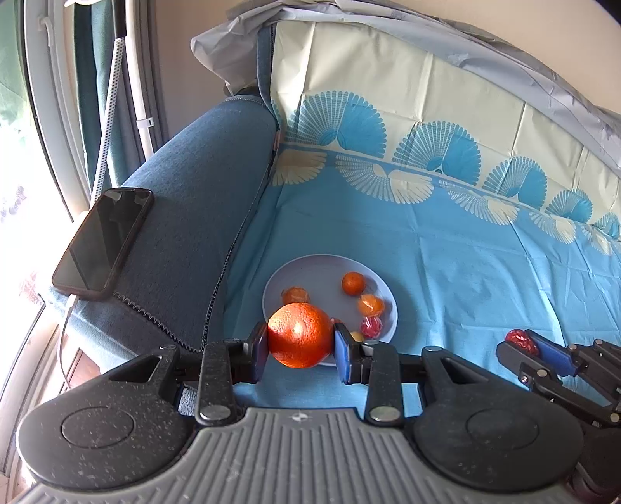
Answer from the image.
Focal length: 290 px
Give me the range from the camera to the spot at pixel 184,202.
Answer: It's 34.1 centimeters away.
Answer this for the image: the spot at pixel 210,253 closer to the camera than the plate at 384,289?
Answer: yes
Guess how far the spot at pixel 215,168 is from the lens.
Answer: Somewhere near 41.8 centimeters.
How far off is the plate at 384,289 from the spot at pixel 215,168?
Answer: Roughly 32.2 centimeters in a straight line.
